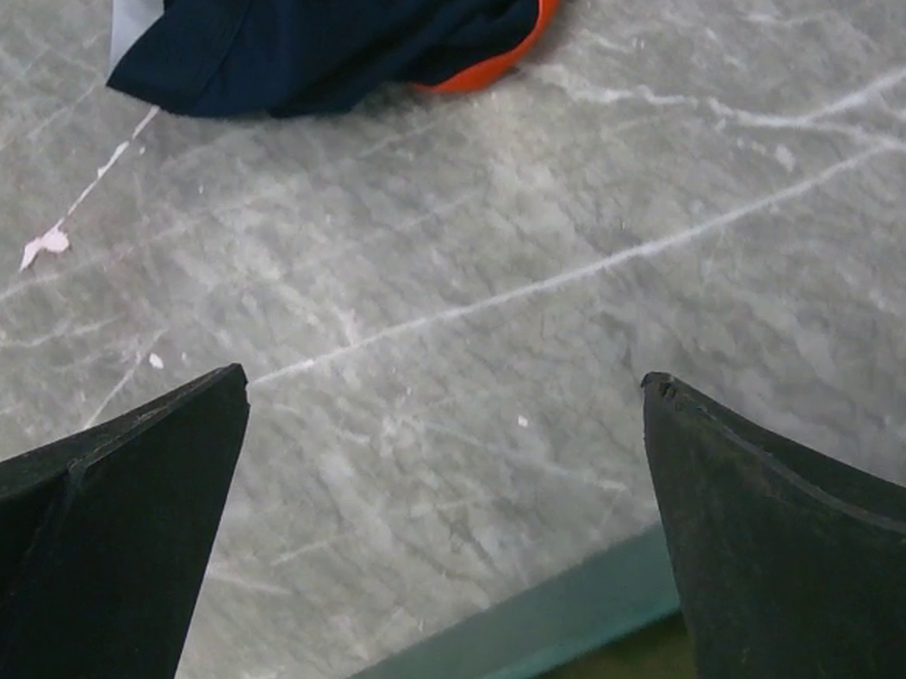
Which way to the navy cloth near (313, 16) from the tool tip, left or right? Left, that's it.
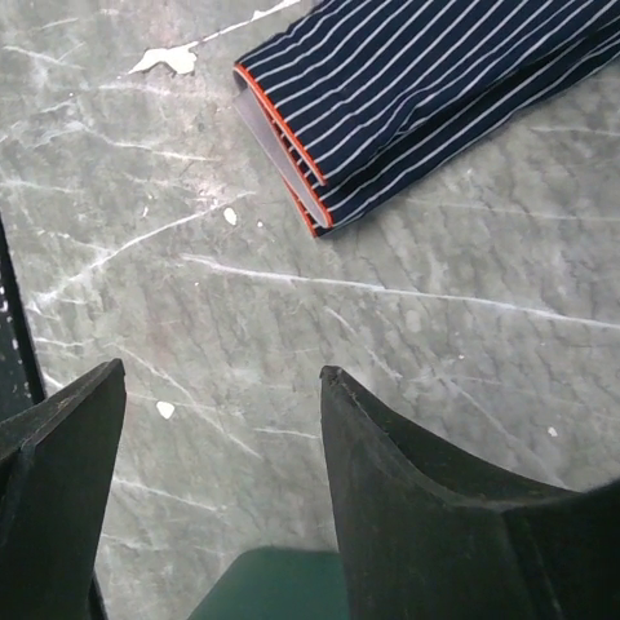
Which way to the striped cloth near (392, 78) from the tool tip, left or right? Right, that's it.
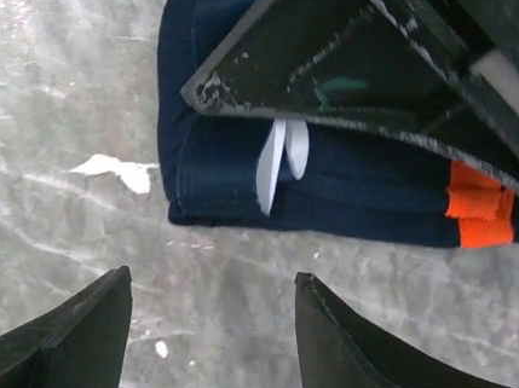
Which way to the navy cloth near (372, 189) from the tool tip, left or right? Right, that's it.
